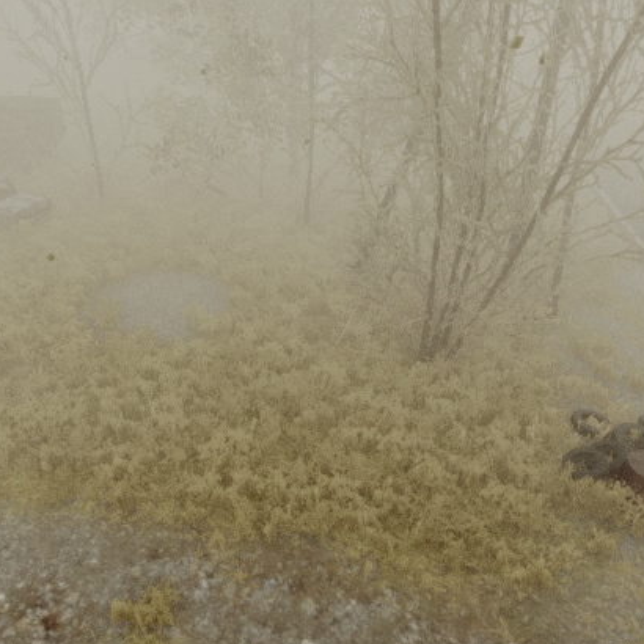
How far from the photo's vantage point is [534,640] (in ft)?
18.9

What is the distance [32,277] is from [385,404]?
343 inches

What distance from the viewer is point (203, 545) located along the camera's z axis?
6319 mm

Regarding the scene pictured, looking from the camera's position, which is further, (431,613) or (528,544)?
(528,544)

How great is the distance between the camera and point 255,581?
19.6ft

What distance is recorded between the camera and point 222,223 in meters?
15.6

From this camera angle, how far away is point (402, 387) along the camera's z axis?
9.06 m

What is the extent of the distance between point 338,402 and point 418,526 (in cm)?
293

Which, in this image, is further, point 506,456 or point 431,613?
point 506,456

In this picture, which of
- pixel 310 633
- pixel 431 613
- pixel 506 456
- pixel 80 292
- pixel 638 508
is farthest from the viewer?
pixel 80 292

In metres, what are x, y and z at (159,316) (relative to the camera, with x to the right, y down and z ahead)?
(-3.68, -0.11, 11.04)

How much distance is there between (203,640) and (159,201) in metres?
14.5

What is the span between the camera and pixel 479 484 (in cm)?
773

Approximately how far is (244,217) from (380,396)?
9303mm

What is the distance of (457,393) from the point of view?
937cm

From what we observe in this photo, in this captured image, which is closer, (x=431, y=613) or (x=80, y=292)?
(x=431, y=613)

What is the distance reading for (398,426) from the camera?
26.8 ft

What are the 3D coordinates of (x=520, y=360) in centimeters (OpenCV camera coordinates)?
(402, 81, 1062)

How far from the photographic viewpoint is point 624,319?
12.3m

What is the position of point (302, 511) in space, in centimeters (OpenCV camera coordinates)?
(-29, 266, 695)

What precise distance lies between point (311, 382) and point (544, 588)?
15.0 ft

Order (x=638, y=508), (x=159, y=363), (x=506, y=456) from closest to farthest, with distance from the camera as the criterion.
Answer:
(x=638, y=508), (x=506, y=456), (x=159, y=363)

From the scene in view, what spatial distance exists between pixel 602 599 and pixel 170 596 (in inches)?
200
